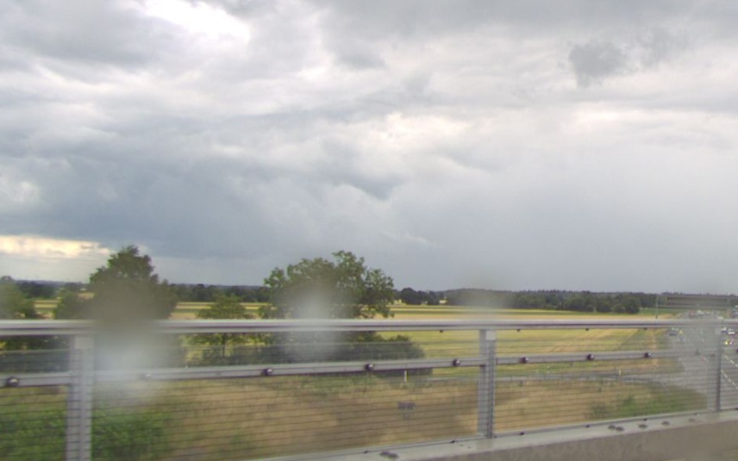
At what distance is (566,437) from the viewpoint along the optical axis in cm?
5089

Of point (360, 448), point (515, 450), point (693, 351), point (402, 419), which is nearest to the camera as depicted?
point (693, 351)

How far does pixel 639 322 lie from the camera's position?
5010 mm

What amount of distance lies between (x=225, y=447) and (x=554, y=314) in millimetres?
56184

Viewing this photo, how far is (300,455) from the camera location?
177 ft

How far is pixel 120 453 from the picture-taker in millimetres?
63229

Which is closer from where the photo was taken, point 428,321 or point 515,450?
point 428,321

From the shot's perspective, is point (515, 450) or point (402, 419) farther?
point (402, 419)

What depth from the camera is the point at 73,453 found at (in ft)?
213

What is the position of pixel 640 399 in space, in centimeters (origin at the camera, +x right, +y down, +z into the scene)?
(1749, 1045, 5290)

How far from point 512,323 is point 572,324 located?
0.49m

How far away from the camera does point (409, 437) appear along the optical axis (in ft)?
180

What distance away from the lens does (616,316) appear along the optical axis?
16.0ft

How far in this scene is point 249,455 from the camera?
187ft

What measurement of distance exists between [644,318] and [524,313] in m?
0.94

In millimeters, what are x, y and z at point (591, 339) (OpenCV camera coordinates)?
(1279, 600, 4778)

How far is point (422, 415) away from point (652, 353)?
64279 mm

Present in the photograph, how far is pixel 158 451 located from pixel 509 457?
25.3 m

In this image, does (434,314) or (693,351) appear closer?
(434,314)

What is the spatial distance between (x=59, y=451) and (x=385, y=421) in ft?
76.1

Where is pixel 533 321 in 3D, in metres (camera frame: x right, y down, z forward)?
(0.90, 0.48, 4.61)

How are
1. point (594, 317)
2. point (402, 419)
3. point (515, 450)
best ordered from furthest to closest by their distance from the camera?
1. point (402, 419)
2. point (515, 450)
3. point (594, 317)

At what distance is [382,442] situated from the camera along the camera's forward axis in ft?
176
